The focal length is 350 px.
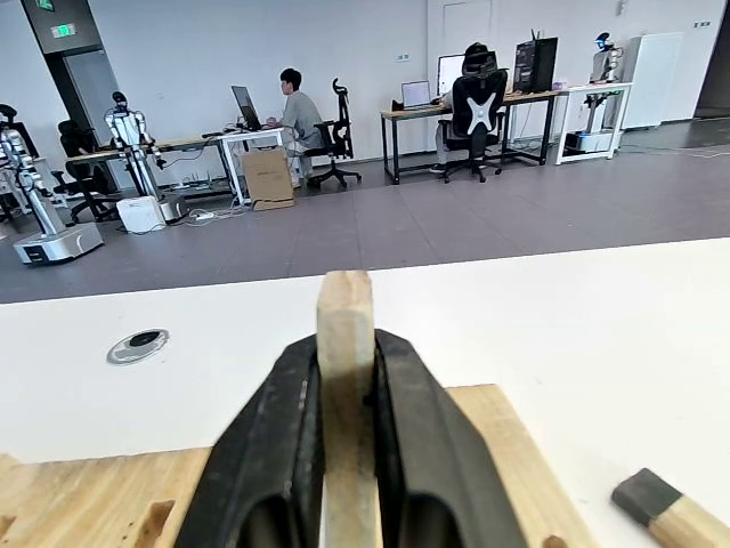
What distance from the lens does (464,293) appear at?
0.36 metres

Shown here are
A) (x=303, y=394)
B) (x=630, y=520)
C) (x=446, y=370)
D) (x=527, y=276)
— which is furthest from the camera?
(x=527, y=276)

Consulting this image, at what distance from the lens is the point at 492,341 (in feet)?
0.95

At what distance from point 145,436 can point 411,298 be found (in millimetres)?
255

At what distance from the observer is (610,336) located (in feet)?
0.92

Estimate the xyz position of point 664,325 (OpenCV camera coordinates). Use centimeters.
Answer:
(25.0, 1.7, 28.3)

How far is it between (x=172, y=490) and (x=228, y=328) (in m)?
0.20

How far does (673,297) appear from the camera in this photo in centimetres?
31.2

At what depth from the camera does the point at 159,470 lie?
0.18 metres

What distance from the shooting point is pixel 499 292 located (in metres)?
0.35

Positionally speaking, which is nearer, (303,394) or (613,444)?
(303,394)

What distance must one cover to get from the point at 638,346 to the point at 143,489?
13.56 inches

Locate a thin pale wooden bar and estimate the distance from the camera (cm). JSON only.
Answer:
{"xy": [345, 314], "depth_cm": 7.4}

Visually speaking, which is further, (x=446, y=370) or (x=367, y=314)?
(x=446, y=370)

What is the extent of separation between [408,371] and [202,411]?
242 mm

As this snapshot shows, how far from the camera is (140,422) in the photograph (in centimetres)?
26.2

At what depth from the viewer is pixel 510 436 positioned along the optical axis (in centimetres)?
19.0

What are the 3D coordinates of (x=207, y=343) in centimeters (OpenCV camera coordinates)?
(-14.7, 3.7, 33.6)
